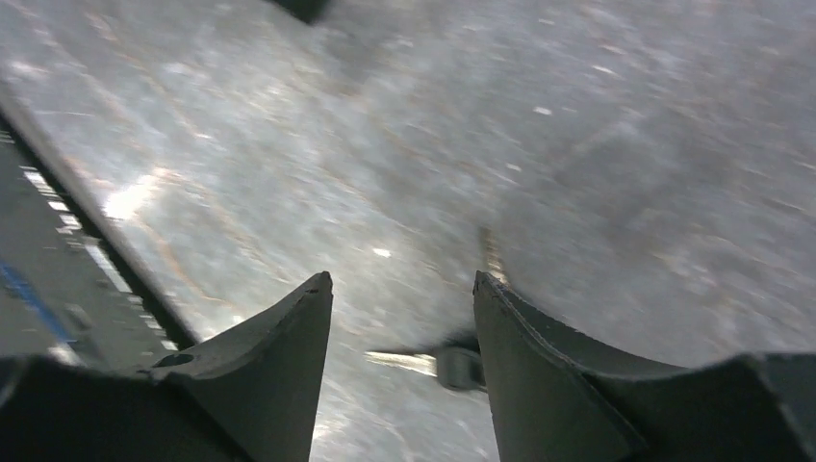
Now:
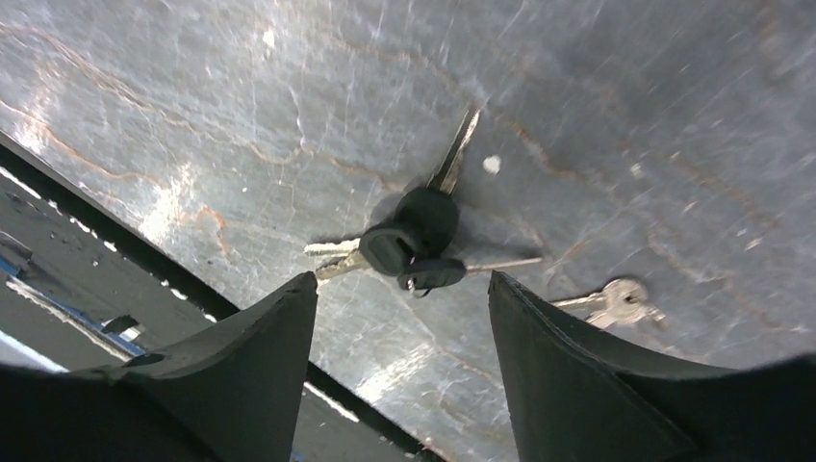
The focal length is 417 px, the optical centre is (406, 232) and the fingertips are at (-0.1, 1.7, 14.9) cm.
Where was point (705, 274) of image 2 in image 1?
out of view
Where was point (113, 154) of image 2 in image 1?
[212, 282]
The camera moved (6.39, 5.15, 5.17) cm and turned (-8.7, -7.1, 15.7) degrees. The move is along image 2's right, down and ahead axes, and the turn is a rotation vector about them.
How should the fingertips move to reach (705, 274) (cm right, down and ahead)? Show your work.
Same point in image 1: out of view, so can't triangulate
Depth by eye ≈ 17.7 cm
Right of the camera ≈ 12.9 cm
Down from the camera ≈ 1.8 cm
From the fingertips = (right, down, depth) − fingertips = (12.9, 1.8, 17.7) − (-0.1, 1.7, 14.9) = (13.0, 0.1, 2.8) cm
Would closing now pinch that exact spot? no
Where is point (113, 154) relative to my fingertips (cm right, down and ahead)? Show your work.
Same point in image 1: (212, 282)
Lens distortion: small
With the camera's turn undone = (212, 282) rotated by (8.7, 7.1, -15.7) degrees = (284, 259)
Disparity in x = 284 − 113 = 171 px
Pixels from centre = 284 − 406 = -122 px
Depth = (focal length × move right − pixels from centre × move ahead) / disparity = (417 × 6.39 − (-122) × 5.17) / 171 = (2664.63 − (-630.74)) / 171 = 3295.37 / 171 = 19.3 cm
Right of the camera ≈ -13.8 cm
Down from the camera ≈ -3.6 cm
From the fingertips = (right, down, depth) − fingertips = (-13.8, -3.6, 19.3) − (-0.1, 1.7, 14.9) = (-13.7, -5.3, 4.4) cm
Would closing now pinch that exact spot? no
